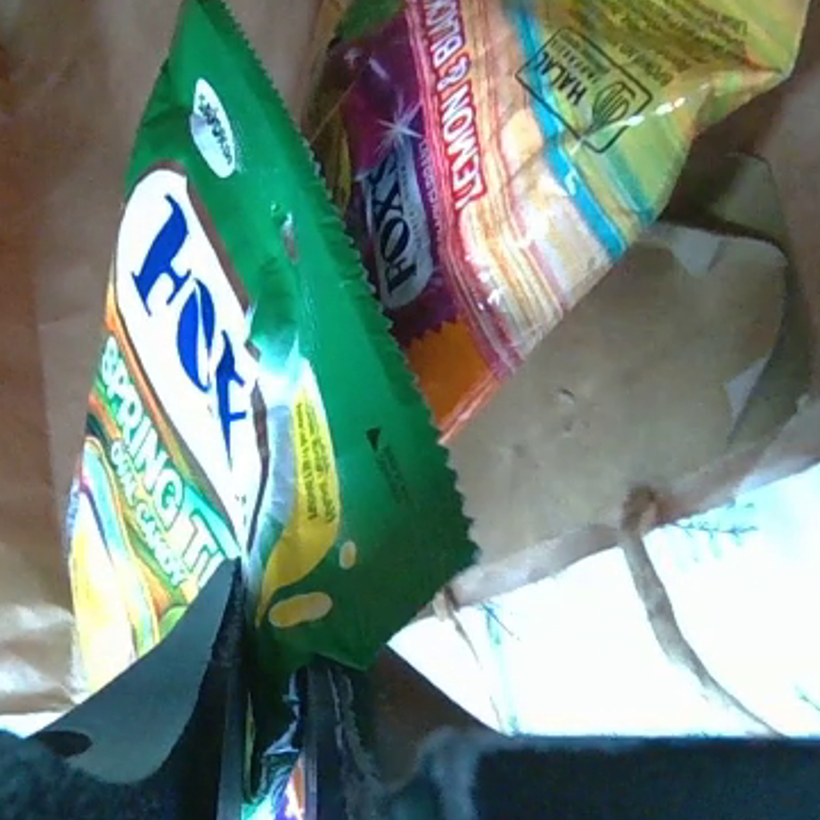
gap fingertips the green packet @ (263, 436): 4 cm
